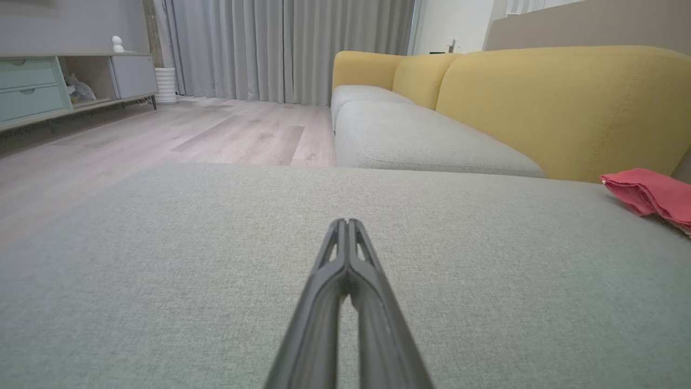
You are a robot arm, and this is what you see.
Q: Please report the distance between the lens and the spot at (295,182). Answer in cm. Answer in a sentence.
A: The spot at (295,182) appears at a camera distance of 39.2 cm.
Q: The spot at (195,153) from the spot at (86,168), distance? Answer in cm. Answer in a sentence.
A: distance from the spot at (195,153) to the spot at (86,168) is roughly 49.8 cm
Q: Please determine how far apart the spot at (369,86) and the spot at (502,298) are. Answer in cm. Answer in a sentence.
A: The actual distance between the spot at (369,86) and the spot at (502,298) is close to 254.3 cm.
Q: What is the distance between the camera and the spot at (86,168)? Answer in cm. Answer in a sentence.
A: The camera is separated from the spot at (86,168) by 123.0 cm.
